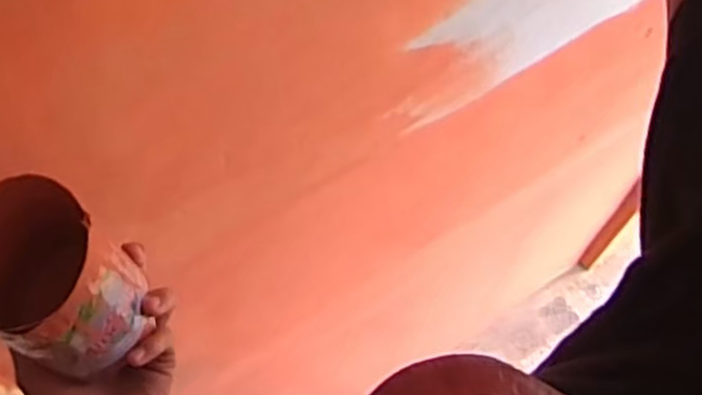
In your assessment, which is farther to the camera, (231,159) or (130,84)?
(231,159)

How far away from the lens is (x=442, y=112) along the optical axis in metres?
0.92

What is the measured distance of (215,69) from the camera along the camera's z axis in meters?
0.59

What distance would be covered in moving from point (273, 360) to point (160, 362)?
1160 millimetres

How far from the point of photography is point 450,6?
2.418 feet

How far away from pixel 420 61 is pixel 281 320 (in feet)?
2.96

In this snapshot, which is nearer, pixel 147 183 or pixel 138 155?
pixel 138 155

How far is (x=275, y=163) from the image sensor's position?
0.78 metres

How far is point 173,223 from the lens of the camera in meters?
0.78

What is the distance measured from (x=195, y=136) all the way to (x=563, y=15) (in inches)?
18.23

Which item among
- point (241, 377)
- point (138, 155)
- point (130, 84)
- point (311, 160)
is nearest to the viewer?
point (130, 84)

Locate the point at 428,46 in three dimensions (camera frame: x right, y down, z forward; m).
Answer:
(0.079, -0.155, 0.771)

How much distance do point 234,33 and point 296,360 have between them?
118.6 centimetres

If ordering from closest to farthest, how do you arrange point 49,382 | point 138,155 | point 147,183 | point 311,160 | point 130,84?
point 49,382, point 130,84, point 138,155, point 147,183, point 311,160

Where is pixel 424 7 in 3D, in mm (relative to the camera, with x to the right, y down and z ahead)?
(70, -181, 714)

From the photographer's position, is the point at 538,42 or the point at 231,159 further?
the point at 538,42

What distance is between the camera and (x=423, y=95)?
85.5cm

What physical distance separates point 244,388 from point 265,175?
39.76 inches

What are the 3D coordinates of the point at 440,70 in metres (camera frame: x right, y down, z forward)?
(0.099, -0.140, 0.831)

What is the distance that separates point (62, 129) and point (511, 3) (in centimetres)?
48.3

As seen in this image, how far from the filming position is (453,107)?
922 mm

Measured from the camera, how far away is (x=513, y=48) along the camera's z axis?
87.6 centimetres

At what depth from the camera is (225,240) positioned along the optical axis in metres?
0.88
